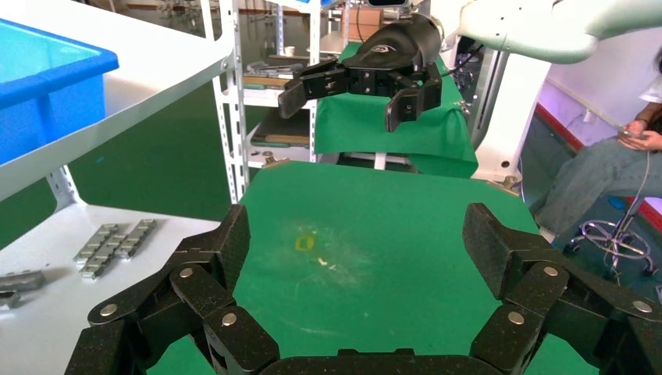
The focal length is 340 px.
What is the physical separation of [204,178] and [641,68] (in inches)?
117.61

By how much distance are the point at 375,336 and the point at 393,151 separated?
957 mm

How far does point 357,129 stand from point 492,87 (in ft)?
2.521

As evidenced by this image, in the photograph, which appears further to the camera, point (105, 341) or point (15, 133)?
point (15, 133)

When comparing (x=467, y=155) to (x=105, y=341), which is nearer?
(x=105, y=341)

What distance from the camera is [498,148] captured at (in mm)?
1774

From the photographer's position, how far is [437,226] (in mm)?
656

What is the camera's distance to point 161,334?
0.099 meters

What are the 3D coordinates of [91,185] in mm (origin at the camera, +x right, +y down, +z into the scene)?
(-1401, -36, 1965)

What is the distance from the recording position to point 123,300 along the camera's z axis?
9.5 centimetres

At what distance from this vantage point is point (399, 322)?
18.69 inches

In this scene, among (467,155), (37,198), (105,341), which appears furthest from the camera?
(37,198)

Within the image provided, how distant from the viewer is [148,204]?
73.04 inches

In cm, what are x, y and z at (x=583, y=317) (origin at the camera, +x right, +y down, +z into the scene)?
(7.2, 3.6, 9.6)

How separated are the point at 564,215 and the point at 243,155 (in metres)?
1.453

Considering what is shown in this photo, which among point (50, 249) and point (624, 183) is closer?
point (50, 249)

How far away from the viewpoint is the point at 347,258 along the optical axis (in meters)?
0.571

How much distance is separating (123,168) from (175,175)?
346 millimetres

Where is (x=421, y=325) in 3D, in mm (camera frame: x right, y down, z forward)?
(125, 187, 472)

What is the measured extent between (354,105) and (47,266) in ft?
3.261

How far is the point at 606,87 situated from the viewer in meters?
2.581

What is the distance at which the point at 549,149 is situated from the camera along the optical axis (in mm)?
2870

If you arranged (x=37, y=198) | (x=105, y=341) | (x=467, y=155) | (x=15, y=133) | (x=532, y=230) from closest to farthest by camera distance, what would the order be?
(x=105, y=341) → (x=15, y=133) → (x=532, y=230) → (x=467, y=155) → (x=37, y=198)
